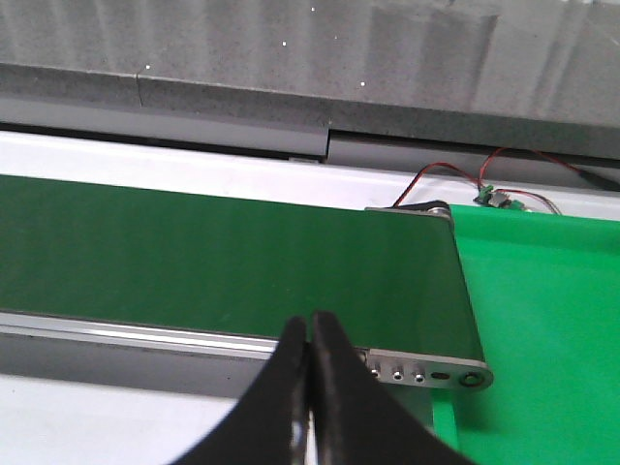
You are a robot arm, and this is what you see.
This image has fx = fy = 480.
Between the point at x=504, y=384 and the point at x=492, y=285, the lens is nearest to the point at x=504, y=384.
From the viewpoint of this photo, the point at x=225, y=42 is 65.6 centimeters away.
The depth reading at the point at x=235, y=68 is 58.8 centimeters.
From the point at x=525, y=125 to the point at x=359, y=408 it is 53.9 centimeters.
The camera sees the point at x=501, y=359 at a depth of 38.6 centimeters.
